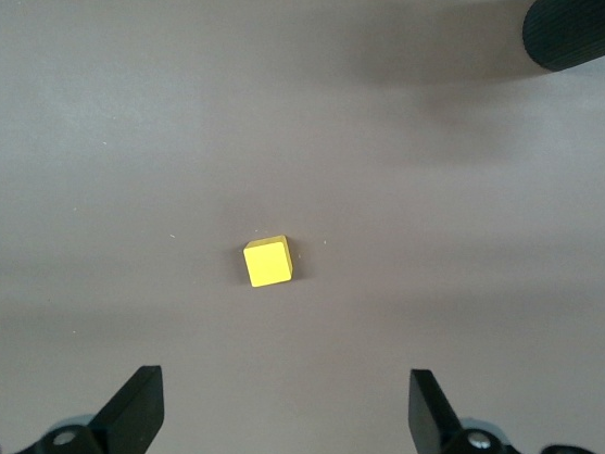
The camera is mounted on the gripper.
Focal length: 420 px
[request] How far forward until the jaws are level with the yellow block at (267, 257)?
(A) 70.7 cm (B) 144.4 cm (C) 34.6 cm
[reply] C
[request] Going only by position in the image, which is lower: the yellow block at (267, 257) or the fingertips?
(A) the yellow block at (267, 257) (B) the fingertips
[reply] B
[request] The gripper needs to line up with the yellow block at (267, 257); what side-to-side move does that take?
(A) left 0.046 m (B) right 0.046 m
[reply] A
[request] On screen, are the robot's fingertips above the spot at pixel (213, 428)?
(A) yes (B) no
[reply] A
